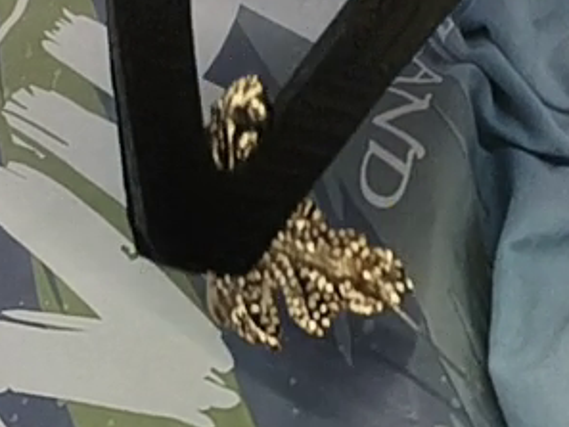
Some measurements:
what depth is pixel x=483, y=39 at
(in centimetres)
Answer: 15.7 cm
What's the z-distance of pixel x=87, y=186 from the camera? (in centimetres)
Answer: 17.4 cm
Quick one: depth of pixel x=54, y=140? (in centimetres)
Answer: 18.5 cm
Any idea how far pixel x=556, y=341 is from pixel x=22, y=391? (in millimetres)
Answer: 126 mm
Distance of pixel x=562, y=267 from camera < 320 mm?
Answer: yes
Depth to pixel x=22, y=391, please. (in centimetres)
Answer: 14.9 cm
